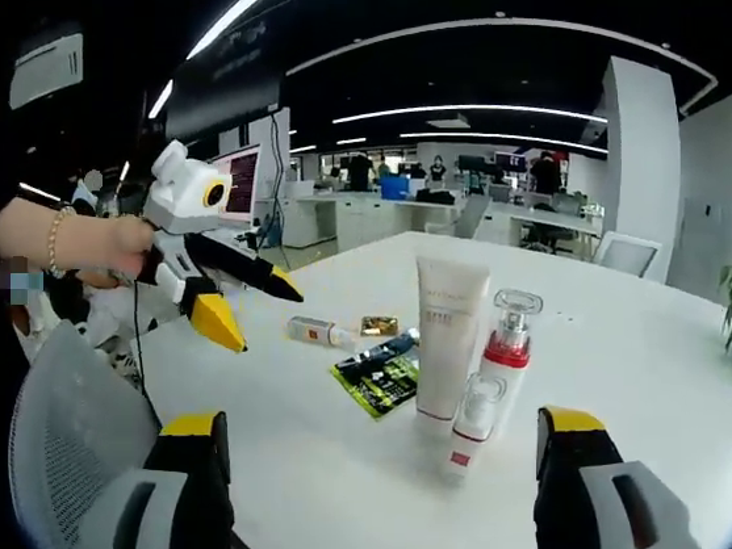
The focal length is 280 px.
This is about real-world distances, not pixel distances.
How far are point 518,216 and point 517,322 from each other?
2415 mm

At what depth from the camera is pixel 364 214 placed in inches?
118.57

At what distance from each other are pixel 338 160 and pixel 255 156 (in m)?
5.117

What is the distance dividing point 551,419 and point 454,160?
5964 mm

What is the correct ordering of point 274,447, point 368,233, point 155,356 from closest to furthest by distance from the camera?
point 274,447 → point 155,356 → point 368,233

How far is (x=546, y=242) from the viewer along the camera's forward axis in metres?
3.060

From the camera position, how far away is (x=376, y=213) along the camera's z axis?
9.591 ft

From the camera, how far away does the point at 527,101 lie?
3473 mm

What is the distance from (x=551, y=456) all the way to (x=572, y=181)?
265.53 inches

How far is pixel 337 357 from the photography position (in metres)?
0.403

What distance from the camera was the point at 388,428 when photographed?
27.0cm

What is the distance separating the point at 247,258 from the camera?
0.902 ft

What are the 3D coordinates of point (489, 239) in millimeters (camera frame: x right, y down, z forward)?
(1070, -316, 2241)

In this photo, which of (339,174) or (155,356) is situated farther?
(339,174)

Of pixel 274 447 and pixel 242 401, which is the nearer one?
pixel 274 447

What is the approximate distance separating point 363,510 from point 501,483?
131 millimetres

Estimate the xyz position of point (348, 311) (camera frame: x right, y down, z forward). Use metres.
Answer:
(-0.034, 0.074, 0.545)

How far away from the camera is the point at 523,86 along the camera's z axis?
299.8 cm

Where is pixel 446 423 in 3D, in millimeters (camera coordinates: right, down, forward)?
(88, 166, 268)

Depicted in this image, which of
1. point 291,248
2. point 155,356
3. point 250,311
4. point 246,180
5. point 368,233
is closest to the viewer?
point 155,356

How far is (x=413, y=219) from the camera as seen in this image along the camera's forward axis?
3.070 metres

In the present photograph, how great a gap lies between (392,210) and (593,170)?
5.186 meters

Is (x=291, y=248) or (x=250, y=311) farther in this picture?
(x=291, y=248)
